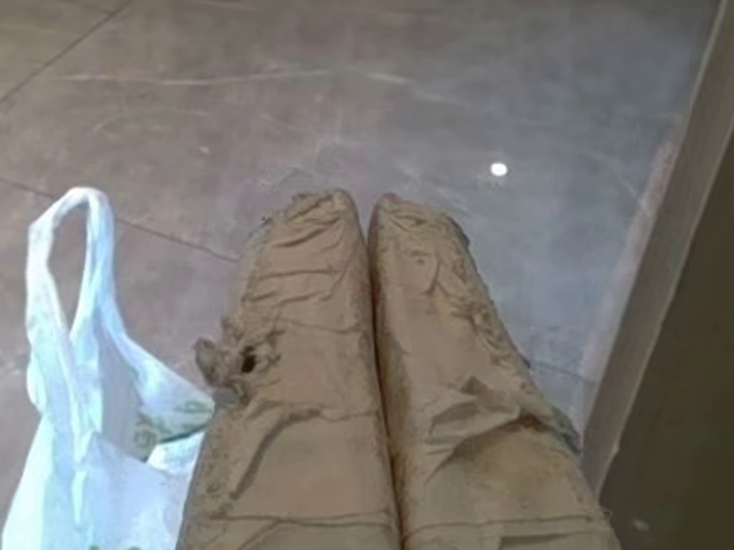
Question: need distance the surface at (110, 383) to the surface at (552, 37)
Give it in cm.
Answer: Around 111.1 cm, point to point.

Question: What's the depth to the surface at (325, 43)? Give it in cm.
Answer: About 155.2 cm.

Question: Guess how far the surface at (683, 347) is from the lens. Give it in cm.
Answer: It's roughly 44.9 cm from the lens.

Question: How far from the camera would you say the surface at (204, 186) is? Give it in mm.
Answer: 1265 mm or so.

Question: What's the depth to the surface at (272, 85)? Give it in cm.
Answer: Its depth is about 145.0 cm.

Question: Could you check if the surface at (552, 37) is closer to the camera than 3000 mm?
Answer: yes

